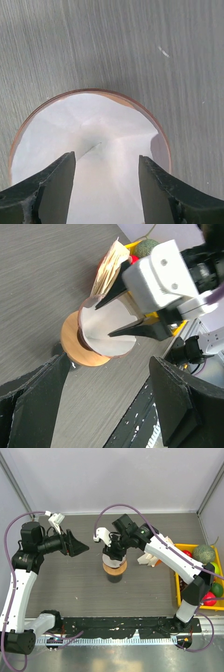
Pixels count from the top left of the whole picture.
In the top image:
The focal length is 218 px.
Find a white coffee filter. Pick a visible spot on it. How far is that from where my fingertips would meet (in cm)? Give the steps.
Where the fingertips would meet: at (105, 159), depth ≈ 14.9 cm
White coffee filter: at (92, 183), depth ≈ 19.3 cm
Forward = object depth − fingertip depth = 19.3 − 14.9 = 4.4 cm
Right of the fingertips ≈ -1.3 cm
Down from the fingertips ≈ 2.6 cm
Straight-line distance = √(forward² + right² + down²) = √(4.4² + (-1.3)² + 2.6²) = 5.3 cm
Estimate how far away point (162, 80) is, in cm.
36.5
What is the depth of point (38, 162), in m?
0.161
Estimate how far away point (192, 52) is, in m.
0.363
